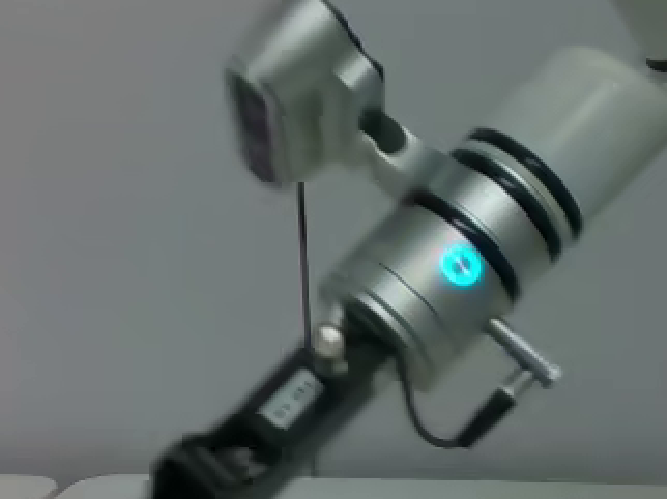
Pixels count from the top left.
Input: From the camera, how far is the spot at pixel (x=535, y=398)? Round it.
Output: 82cm from the camera.
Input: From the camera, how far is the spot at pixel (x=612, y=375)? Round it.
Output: 80cm from the camera.
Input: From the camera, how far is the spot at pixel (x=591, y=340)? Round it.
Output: 80cm from the camera.
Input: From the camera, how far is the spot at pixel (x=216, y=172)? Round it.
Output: 83cm from the camera.
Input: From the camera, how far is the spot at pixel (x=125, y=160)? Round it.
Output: 84cm from the camera.
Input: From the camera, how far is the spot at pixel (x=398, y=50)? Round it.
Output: 80cm from the camera.
